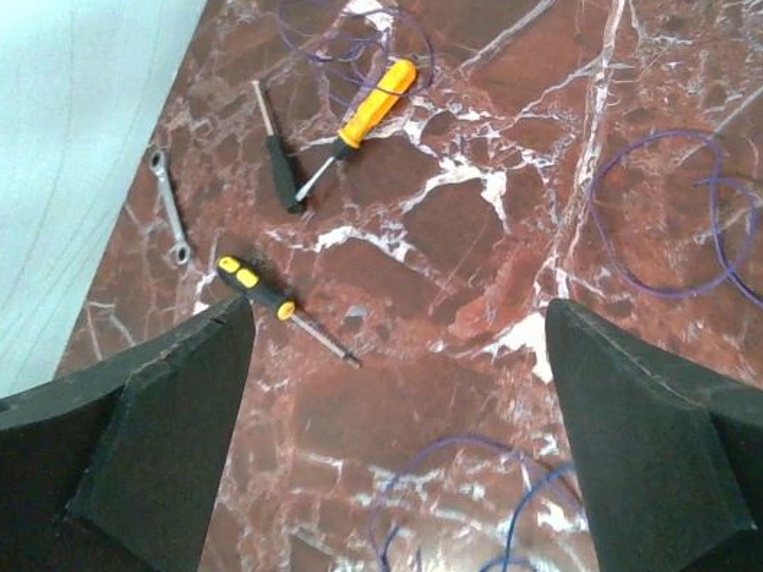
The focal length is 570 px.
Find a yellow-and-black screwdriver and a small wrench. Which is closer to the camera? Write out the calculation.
Yellow-and-black screwdriver: at (396, 80), depth ~ 40.4 cm
Small wrench: at (159, 159), depth ~ 57.2 cm
Compare the depths: 40.4 < 57.2
Closer: yellow-and-black screwdriver
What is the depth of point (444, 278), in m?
0.36
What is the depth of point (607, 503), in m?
0.11
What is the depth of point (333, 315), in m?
0.41
